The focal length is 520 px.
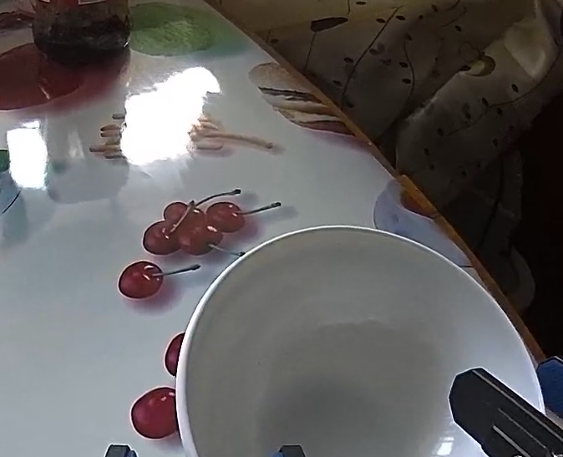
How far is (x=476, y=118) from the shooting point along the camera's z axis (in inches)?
18.00

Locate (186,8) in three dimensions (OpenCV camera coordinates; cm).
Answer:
(-6.7, -17.6, 37.5)

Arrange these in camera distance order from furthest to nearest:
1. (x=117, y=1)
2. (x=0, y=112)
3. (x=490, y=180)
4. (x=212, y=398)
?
(x=490, y=180) → (x=117, y=1) → (x=0, y=112) → (x=212, y=398)

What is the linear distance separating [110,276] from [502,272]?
2.212 feet

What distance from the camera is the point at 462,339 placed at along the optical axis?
6.30 inches

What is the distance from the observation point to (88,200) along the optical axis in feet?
0.74

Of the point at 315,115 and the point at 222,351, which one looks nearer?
the point at 222,351

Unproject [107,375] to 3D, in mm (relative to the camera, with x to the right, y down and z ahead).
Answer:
(-63, 53, 174)

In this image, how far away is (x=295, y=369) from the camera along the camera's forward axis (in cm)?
15.7

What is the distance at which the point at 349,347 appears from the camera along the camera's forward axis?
0.536 feet

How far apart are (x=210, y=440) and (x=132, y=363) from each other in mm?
71

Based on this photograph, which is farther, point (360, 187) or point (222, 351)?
point (360, 187)

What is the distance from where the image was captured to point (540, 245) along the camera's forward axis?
2.604 ft

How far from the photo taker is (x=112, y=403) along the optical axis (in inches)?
6.59

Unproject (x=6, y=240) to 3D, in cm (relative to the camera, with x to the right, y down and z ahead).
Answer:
(-11.9, 0.1, 20.3)

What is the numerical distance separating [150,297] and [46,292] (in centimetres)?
4.3

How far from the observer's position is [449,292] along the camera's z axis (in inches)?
6.40

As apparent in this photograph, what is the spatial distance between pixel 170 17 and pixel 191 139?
151 mm

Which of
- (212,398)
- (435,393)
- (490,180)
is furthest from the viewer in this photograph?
(490,180)

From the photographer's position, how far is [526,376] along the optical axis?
0.478 feet

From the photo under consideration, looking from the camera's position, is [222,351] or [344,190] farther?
[344,190]

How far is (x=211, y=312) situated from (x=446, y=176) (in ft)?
1.35

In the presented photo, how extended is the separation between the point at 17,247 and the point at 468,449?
19.3cm
